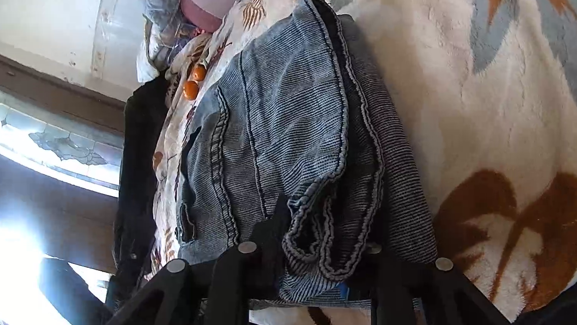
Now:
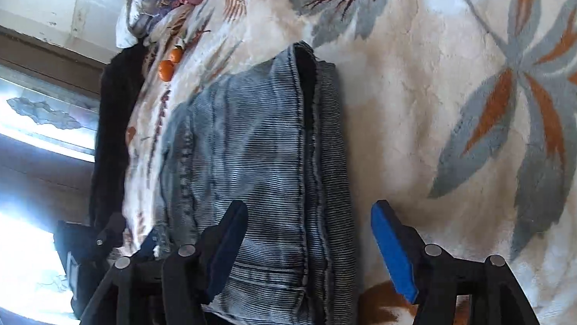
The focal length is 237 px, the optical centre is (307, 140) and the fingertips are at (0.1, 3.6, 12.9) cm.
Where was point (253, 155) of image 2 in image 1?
[290, 91]
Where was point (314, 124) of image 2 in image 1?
[342, 45]
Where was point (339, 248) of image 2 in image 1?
[392, 146]
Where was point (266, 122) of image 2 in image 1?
[297, 58]
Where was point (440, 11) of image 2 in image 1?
out of view
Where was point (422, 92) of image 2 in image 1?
[435, 3]
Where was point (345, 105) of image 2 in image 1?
[371, 38]
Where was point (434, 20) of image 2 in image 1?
out of view
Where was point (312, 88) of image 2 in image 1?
[335, 24]
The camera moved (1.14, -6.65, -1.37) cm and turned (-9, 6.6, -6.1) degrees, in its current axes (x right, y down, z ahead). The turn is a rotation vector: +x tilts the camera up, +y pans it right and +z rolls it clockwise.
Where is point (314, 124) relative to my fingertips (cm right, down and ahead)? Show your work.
In image 1: (342, 45)
Lens distortion: small
Without the rotation = (342, 45) rotated by (9, -6.6, 6.1) degrees = (329, 3)
Disparity in y = 3 − 124 = -121 px
Pixels from centre = 3 − 140 = -137 px
Depth = (focal length × move down − pixels from centre × move ahead) ÷ disparity = (237 × (-6.65) − (-137) × (-1.37)) ÷ (-121) = (-1576.05 − 187.69) ÷ (-121) = -1763.74 ÷ (-121) = 14.6 cm
Right of the camera = (x − centre x) × depth ÷ focal length = (314 − 307) × 14.6 ÷ 237 = 0.4 cm
Down from the camera = (y − centre y) × depth ÷ focal length = (124 − 140) × 14.6 ÷ 237 = -1.0 cm
Offset = (right, down, depth) − fingertips = (0.4, -1.0, 14.6) − (0.1, 3.6, 12.9) = (0.3, -4.6, 1.7) cm
Would the fingertips close on that exact spot? no
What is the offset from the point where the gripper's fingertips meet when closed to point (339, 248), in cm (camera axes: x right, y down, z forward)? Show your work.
In image 1: (392, 146)
Lens distortion: small
Without the rotation = (392, 146) rotated by (9, -6.6, 6.1) degrees = (364, 116)
Disparity in y = 116 − 248 = -132 px
Pixels from centre = 116 − 140 = -24 px
Depth = (focal length × move down − pixels from centre × move ahead) ÷ disparity = (237 × (-6.65) − (-24) × (-1.37)) ÷ (-132) = (-1576.05 − 32.88) ÷ (-132) = -1608.93 ÷ (-132) = 12.2 cm
Right of the camera ≈ 1.8 cm
Down from the camera ≈ 6.0 cm
Offset = (right, down, depth) − fingertips = (1.8, 6.0, 12.2) − (0.1, 3.6, 12.9) = (1.7, 2.4, -0.7) cm
Would the fingertips close on that exact spot? no
